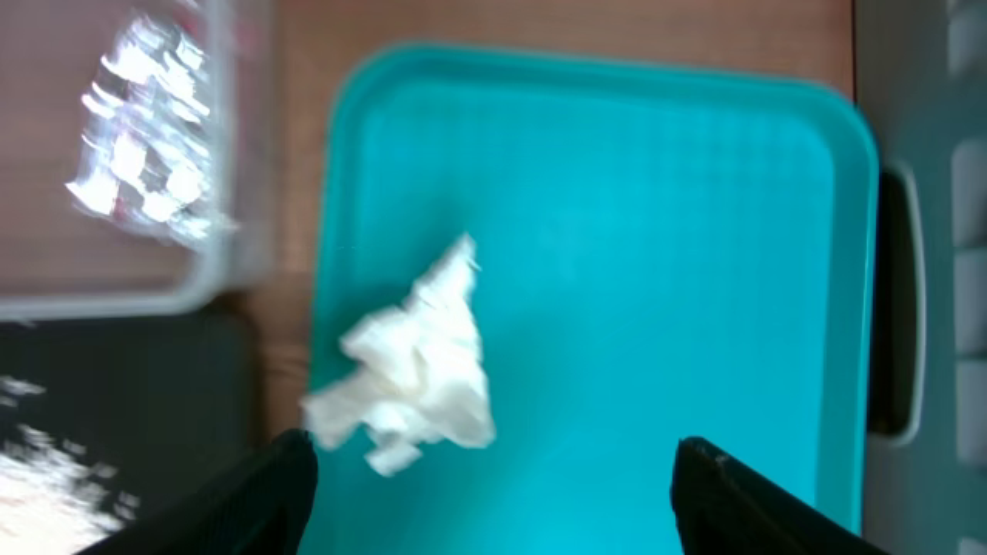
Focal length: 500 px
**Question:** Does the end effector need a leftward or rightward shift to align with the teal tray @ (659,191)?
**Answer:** My answer: right.

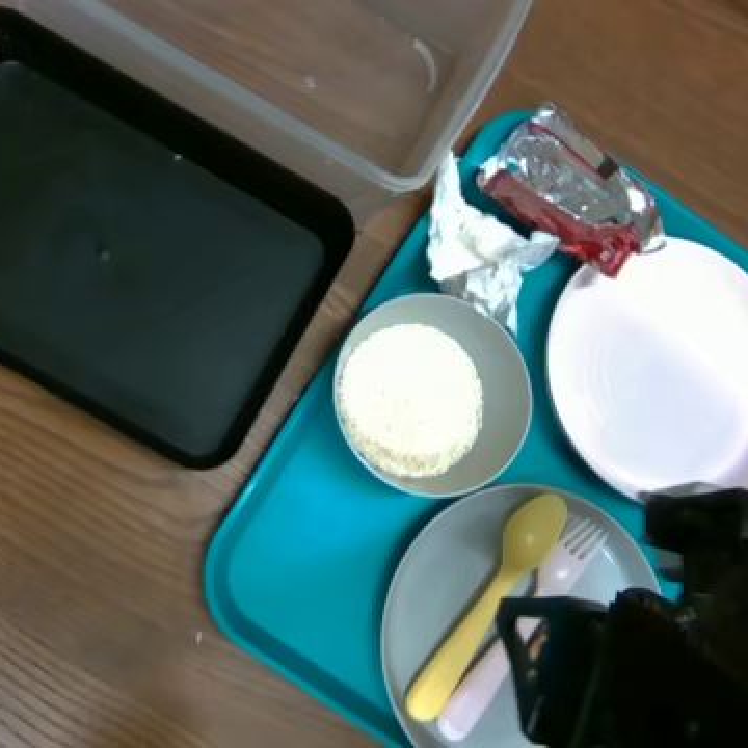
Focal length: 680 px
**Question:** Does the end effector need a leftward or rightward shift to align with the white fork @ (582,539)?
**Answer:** My answer: right.

